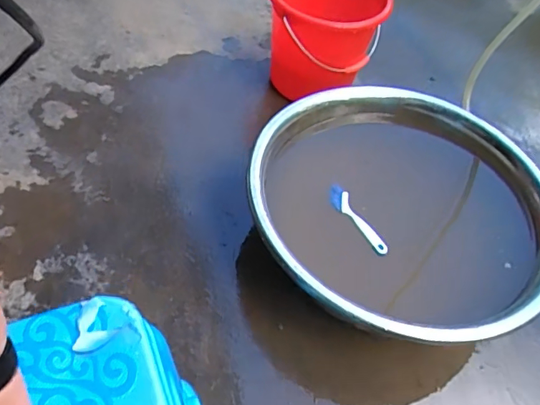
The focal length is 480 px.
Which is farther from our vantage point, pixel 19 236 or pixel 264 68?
pixel 264 68

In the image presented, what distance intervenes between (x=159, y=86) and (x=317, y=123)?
519mm

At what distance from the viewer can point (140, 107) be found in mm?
1306

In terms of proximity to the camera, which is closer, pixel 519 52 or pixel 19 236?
pixel 19 236

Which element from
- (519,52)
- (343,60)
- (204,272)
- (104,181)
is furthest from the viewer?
(519,52)

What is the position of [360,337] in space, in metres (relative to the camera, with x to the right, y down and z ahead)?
(0.167, 0.250, 0.893)

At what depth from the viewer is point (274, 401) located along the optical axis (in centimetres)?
86.3

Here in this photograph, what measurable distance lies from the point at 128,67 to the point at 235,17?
389 millimetres

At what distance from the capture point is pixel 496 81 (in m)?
1.715

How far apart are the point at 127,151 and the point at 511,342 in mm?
952

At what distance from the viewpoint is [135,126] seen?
4.079 ft

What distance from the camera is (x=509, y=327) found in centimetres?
78.1

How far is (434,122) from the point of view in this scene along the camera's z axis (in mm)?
1101

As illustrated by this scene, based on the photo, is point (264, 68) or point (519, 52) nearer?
point (264, 68)

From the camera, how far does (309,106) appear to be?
1.084m

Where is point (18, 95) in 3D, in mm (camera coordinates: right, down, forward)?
(-656, -279, 1245)

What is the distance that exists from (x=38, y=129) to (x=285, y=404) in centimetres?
86.6

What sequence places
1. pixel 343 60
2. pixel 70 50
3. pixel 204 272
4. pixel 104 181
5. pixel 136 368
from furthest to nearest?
1. pixel 70 50
2. pixel 343 60
3. pixel 104 181
4. pixel 204 272
5. pixel 136 368

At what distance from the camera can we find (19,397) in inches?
12.03

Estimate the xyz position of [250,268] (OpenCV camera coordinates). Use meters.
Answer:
(-0.042, 0.140, 1.019)

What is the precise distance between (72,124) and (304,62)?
609 millimetres

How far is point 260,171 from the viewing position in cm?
93.3

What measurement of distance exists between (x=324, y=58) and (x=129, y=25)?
690 millimetres
